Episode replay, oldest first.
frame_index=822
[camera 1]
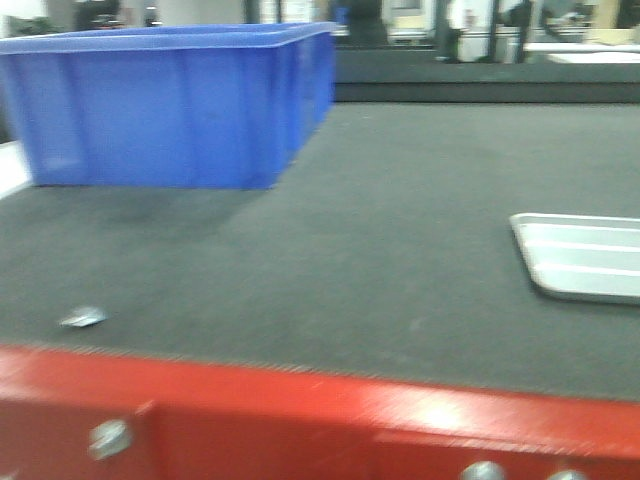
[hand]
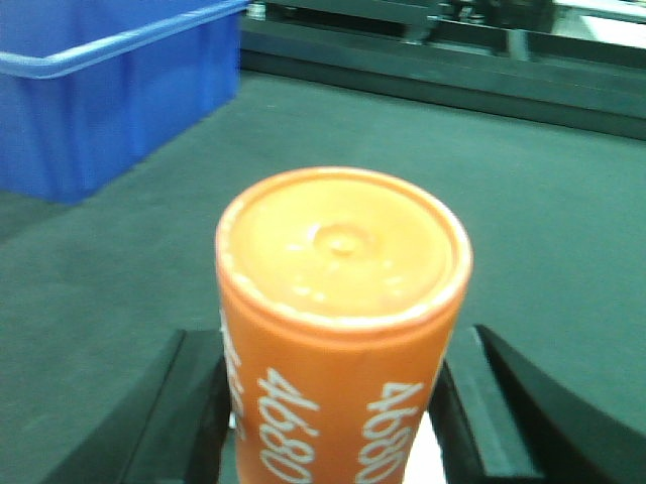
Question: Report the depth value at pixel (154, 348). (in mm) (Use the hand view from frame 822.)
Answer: 420

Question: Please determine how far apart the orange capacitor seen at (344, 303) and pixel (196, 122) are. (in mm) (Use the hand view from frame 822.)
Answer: 786

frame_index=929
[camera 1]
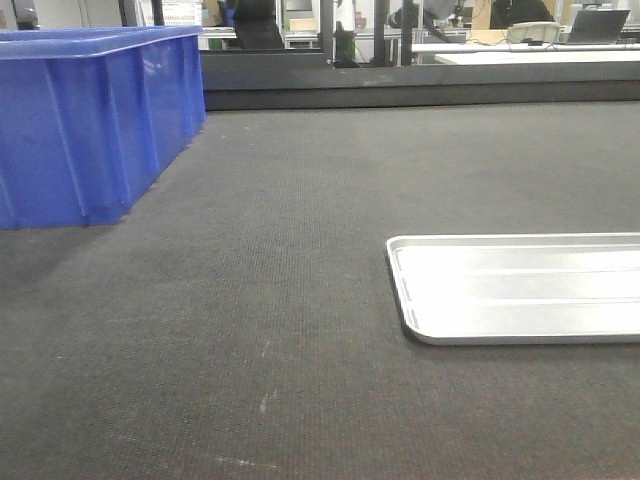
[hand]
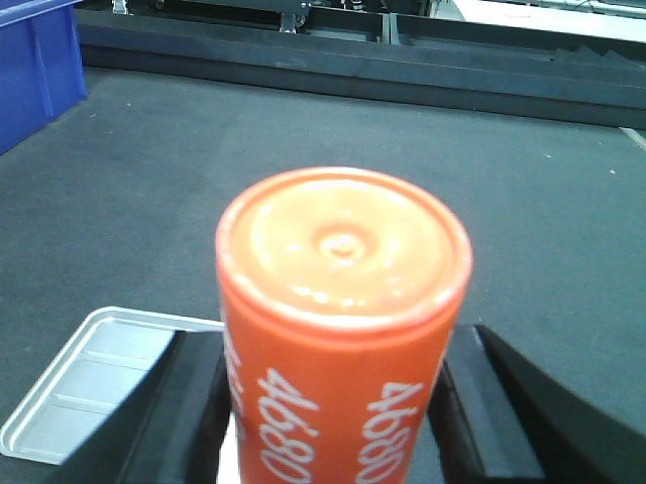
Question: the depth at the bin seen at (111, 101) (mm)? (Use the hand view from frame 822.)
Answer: 593

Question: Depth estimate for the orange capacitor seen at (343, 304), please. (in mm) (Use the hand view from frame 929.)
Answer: 75

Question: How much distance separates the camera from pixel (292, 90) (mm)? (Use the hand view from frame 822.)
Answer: 969

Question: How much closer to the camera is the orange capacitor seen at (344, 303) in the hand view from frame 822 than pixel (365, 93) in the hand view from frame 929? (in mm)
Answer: 878

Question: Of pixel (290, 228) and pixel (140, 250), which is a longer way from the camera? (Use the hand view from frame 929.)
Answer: pixel (140, 250)

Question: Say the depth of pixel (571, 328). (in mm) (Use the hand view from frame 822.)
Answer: 482

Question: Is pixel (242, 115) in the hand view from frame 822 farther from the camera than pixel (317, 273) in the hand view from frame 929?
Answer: yes

